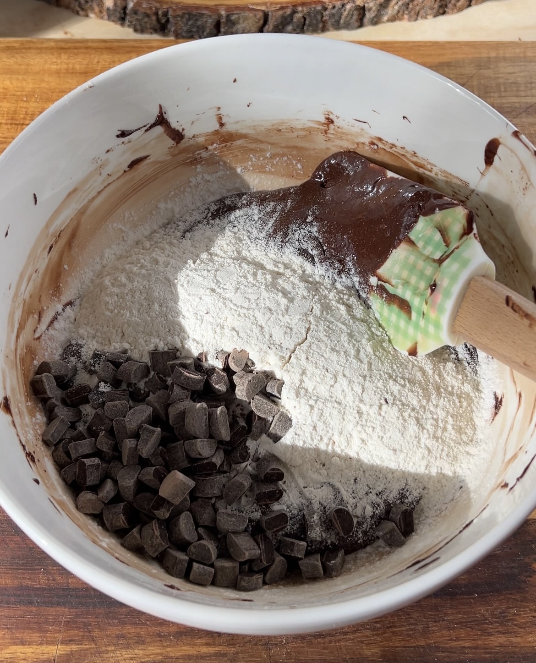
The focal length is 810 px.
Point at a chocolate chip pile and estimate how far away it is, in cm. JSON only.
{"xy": [188, 463], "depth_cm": 30.5}
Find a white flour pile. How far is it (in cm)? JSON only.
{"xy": [317, 360], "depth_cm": 31.6}
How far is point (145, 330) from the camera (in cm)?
33.4
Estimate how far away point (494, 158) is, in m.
0.321
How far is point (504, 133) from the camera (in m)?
0.313
